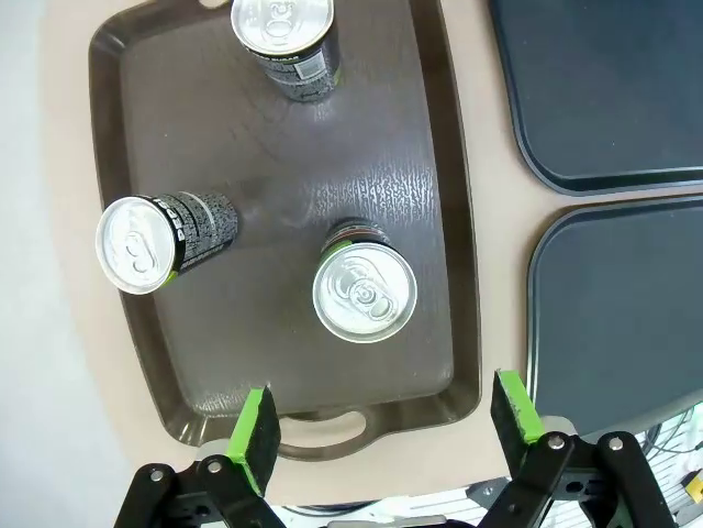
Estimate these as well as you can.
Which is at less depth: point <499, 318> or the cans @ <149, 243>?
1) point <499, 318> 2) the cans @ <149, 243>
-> 2
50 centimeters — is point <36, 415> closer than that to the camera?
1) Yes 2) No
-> 1
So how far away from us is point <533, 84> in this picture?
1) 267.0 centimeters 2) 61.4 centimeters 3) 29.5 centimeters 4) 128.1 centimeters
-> 3
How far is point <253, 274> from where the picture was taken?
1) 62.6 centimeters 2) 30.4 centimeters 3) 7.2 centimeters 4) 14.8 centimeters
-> 2
